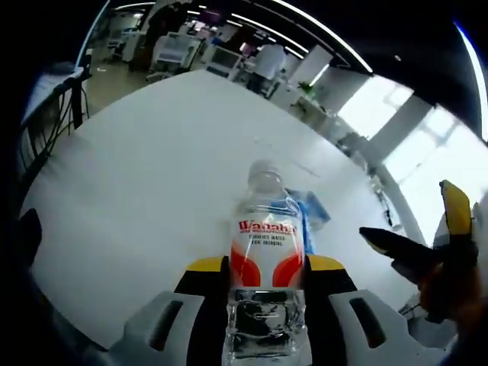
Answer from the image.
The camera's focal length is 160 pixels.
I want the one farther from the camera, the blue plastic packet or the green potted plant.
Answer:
The green potted plant
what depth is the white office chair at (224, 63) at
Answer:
1801 millimeters
